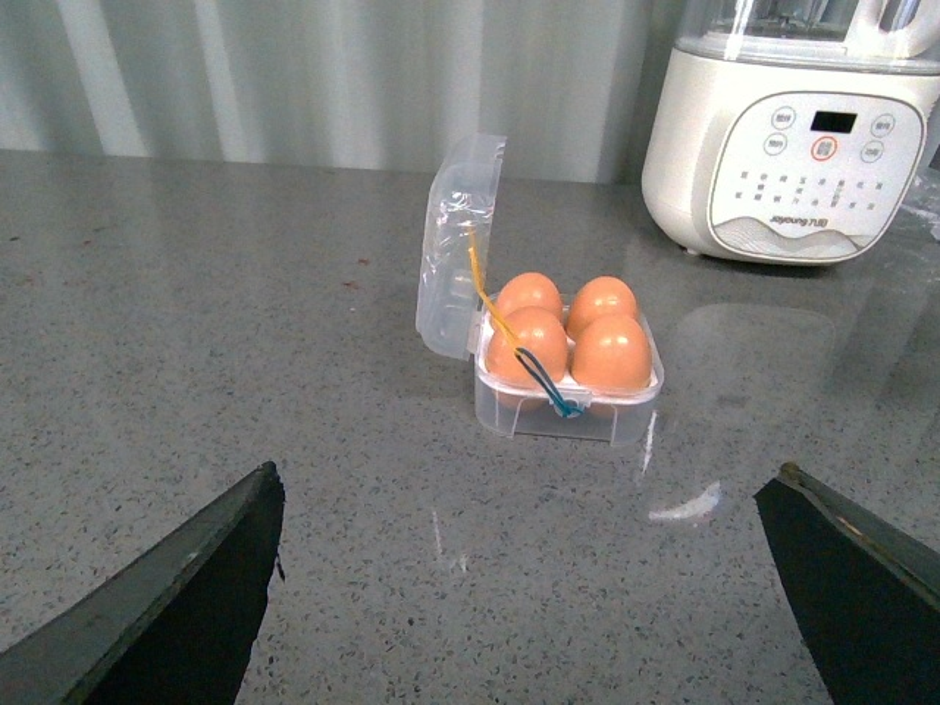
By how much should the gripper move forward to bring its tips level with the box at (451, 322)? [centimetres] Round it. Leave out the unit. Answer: 18
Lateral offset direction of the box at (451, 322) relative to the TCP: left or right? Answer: left
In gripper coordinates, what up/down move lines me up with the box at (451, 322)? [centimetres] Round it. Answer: down by 6
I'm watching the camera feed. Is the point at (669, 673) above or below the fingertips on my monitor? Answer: below
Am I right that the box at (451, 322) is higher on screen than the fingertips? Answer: yes
